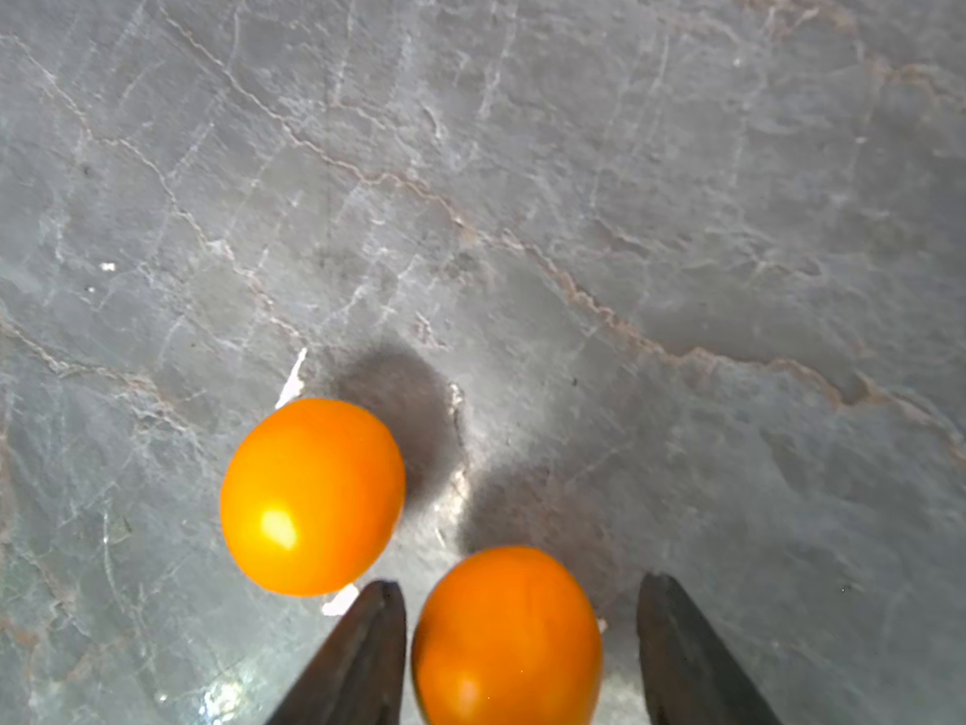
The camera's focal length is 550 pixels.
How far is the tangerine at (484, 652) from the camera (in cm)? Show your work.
Physical span ≈ 3.1 cm
Endpoints: (415, 629), (599, 692)
Span in the image = sqrt((599 - 415)^2 + (692 - 629)^2) = 194 px
Distance from the camera = focal length * physical span / span in the image = 550 * 3.1 / 194 = 8.8 cm
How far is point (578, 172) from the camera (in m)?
0.108
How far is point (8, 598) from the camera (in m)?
0.148
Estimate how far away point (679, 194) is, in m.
0.104
